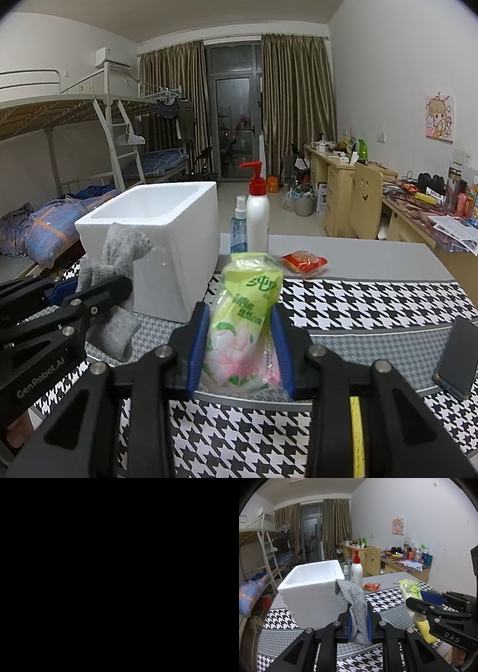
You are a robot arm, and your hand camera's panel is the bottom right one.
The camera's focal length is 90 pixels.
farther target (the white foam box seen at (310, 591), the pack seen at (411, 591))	The white foam box
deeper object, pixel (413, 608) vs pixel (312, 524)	Pixel (312, 524)
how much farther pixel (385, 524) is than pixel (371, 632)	152.6 cm
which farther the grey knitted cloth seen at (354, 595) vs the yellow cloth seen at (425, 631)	The yellow cloth
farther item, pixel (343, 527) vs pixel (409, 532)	Pixel (343, 527)
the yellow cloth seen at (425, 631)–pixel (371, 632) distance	24.4 cm
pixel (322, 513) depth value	270.3 cm
